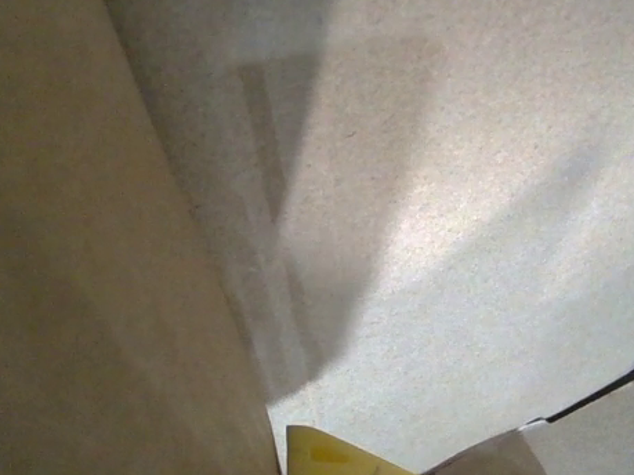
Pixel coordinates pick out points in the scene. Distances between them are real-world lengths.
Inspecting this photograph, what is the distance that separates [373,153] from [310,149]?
1.2 cm

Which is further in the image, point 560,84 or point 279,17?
point 560,84

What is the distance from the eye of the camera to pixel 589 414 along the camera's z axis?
0.213 m

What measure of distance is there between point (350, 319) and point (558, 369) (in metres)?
0.102

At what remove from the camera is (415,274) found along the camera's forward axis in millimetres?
118

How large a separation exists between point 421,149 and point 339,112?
0.019 metres

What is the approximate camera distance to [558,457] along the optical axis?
20.8 cm

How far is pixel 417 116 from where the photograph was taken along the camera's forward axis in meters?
0.090

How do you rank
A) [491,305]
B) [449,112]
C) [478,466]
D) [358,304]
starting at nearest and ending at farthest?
1. [449,112]
2. [358,304]
3. [491,305]
4. [478,466]

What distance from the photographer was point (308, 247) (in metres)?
0.101

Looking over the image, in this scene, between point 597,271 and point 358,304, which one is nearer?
point 358,304

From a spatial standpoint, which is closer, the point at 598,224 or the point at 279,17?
the point at 279,17

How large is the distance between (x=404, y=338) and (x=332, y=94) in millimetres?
73

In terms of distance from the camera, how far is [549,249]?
0.133 meters

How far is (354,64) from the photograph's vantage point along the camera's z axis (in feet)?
0.259

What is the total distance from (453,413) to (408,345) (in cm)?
5.4

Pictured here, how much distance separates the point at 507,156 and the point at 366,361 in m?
0.059

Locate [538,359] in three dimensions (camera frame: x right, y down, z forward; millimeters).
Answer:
(69, 39, 173)

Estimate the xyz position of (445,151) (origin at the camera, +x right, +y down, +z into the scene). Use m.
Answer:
(0.023, -0.015, 0.098)

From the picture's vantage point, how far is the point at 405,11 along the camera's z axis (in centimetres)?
7.7

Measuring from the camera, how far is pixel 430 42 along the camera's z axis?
3.21 inches

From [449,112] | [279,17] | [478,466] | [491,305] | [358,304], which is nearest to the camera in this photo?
[279,17]

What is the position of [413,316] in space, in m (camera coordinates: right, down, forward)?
(0.023, 0.019, 0.130)
